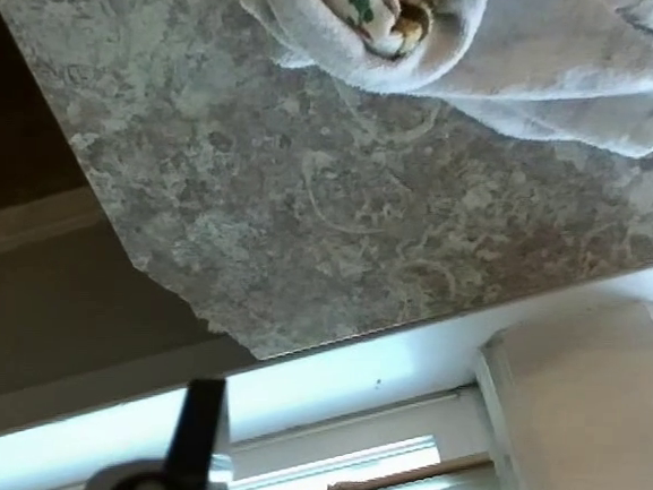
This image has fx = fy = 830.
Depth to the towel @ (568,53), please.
Somewhere near 47.8 cm.
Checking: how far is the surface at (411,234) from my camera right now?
Around 60.8 cm.
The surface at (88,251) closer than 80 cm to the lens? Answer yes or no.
no
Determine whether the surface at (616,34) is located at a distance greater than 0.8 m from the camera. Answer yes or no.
no
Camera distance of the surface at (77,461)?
The depth is 78.2 cm.
